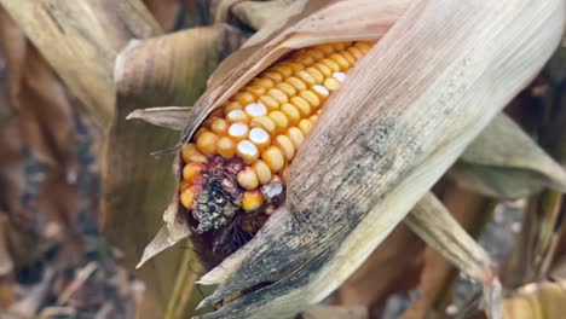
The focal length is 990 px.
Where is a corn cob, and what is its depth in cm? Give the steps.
Position in the image: (259, 138)
Opposite edges: (194, 222), (336, 44)
Size in pixels = sqrt((336 - 194)^2 + (222 - 44)^2) = 228 px
True size ≈ 8.7 cm
Distance from the camera = focal length * true size / size in pixels = 990 * 8.7 / 228 = 37.8 cm
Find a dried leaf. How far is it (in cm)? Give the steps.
Position in the image: (172, 64)
Opposite edges: (117, 88), (240, 35)
Size in pixels = sqrt((240 - 117)^2 + (88 - 35)^2) = 134 px
True size ≈ 6.4 cm
Distance from the camera = focal length * true size / size in pixels = 990 * 6.4 / 134 = 47.3 cm
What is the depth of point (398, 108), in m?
0.39
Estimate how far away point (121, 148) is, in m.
0.47
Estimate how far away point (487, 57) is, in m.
0.41
